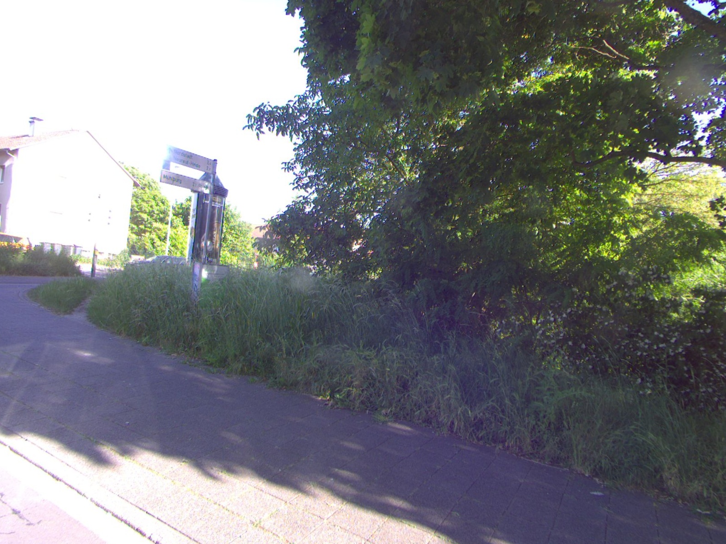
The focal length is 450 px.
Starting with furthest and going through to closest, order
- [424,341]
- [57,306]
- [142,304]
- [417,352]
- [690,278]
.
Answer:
[690,278], [57,306], [142,304], [424,341], [417,352]

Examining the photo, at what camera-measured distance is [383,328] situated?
23.7 ft

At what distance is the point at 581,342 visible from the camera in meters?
6.97

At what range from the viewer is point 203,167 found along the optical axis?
25.8 ft

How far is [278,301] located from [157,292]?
227 cm

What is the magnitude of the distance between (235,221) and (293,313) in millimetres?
39999

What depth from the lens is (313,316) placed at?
7.38 metres

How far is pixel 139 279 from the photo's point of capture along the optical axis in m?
8.74

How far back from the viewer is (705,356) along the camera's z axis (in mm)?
6234

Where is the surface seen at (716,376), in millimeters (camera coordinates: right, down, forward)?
(4826, 1386, 6184)

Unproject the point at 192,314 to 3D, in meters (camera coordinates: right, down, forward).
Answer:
(-2.64, 0.63, 6.83)

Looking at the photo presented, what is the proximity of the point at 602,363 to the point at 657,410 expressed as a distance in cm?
168

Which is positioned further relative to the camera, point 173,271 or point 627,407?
point 173,271

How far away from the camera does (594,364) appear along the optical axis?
20.7 feet

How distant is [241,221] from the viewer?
148 feet

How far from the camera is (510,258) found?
730 cm

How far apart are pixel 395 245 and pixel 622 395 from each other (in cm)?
416

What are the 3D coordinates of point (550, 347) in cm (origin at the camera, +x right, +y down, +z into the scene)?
(275, 107, 663)

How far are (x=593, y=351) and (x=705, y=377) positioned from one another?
132 centimetres

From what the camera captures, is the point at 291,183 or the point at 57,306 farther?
the point at 291,183

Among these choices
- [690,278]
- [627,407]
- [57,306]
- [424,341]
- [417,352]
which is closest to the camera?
[627,407]

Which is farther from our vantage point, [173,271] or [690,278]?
[690,278]

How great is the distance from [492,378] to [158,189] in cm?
7677
